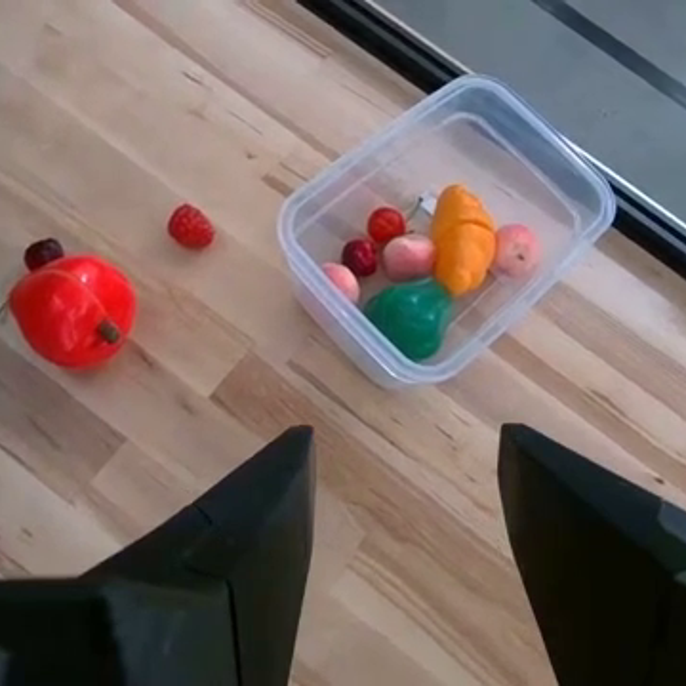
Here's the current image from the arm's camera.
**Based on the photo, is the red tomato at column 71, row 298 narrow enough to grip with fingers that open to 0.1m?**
Yep.

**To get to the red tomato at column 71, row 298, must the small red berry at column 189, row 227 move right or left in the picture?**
left

